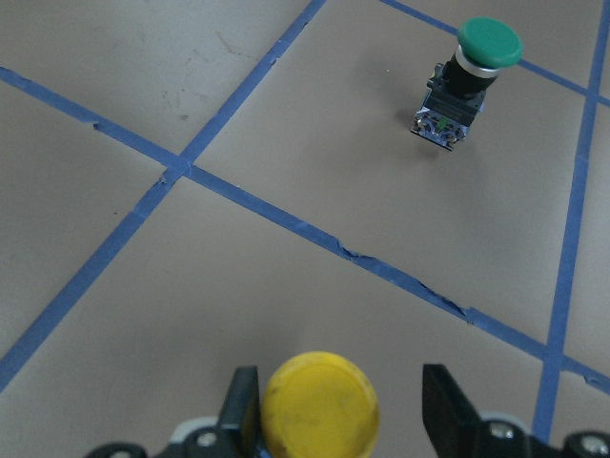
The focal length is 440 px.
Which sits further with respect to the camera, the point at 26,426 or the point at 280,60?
the point at 280,60

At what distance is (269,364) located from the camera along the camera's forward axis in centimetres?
21.9

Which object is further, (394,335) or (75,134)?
(75,134)

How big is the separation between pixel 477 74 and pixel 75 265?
0.800 feet

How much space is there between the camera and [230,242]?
248 millimetres

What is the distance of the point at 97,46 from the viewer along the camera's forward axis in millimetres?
303

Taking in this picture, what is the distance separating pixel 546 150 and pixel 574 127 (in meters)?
0.04

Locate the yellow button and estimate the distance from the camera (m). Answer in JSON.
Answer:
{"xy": [318, 407], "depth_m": 0.138}

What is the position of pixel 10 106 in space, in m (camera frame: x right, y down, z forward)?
(-0.180, -0.075, 0.268)

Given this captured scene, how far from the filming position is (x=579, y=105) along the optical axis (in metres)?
0.35

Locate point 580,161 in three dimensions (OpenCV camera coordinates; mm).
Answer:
(200, -49, 323)

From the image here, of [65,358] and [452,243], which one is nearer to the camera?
[65,358]

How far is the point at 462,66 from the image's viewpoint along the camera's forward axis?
25.8cm

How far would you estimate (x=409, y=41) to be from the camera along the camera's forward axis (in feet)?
1.18

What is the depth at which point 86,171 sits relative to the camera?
0.26 m

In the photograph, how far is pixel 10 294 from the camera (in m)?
0.22

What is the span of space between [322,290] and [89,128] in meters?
0.17

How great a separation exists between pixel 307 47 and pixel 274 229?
161mm
